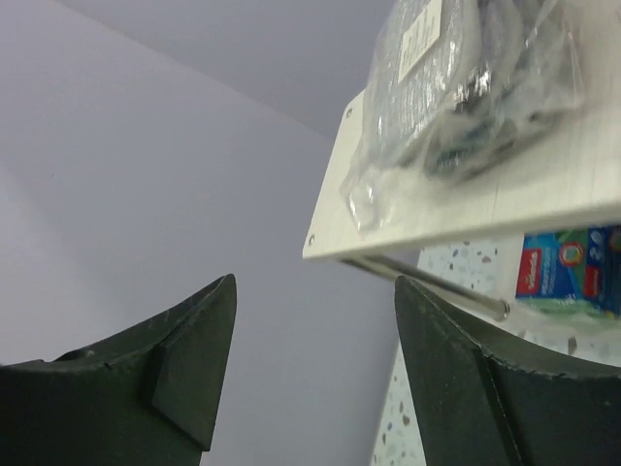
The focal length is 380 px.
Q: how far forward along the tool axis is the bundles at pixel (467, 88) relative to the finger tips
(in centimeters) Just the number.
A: 6.9
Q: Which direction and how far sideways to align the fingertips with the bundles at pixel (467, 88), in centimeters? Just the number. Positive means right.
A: 6.4
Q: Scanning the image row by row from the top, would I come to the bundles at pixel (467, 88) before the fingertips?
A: yes
